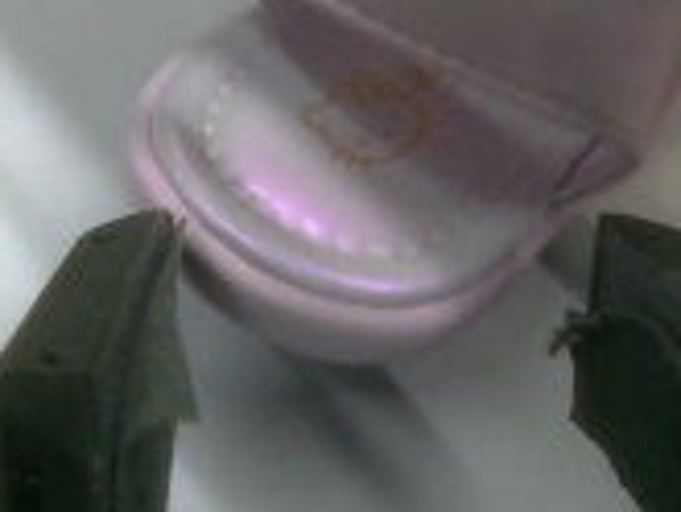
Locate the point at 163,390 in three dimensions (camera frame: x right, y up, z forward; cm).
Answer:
(-1.7, -1.3, 8.4)

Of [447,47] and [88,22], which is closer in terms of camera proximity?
[447,47]

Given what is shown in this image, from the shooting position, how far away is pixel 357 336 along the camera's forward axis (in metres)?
0.103

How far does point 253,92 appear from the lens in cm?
9.8

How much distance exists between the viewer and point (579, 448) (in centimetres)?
13.6

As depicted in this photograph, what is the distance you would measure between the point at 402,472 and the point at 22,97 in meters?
0.087

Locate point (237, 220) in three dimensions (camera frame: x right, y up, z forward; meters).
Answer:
(-0.010, 0.004, 0.090)

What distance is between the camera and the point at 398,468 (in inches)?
5.05

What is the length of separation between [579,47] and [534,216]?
0.019 m

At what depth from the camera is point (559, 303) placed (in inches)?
5.77

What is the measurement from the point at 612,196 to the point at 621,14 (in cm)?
6.1

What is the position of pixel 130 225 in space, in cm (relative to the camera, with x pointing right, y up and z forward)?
(-2.1, 0.3, 8.8)

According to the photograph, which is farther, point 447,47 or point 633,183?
point 633,183

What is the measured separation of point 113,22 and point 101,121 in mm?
23

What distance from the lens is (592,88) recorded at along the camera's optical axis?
93 mm

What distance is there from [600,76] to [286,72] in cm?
3.4

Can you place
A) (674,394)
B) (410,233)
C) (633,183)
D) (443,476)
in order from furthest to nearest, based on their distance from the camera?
(633,183) > (443,476) > (410,233) > (674,394)

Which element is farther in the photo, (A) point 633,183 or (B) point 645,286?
(A) point 633,183

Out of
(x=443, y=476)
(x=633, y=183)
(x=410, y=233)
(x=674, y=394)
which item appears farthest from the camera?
(x=633, y=183)

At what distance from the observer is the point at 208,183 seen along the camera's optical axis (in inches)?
3.59

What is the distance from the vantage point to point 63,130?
146mm

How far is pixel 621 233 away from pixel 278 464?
0.058 metres

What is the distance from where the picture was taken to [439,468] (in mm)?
130
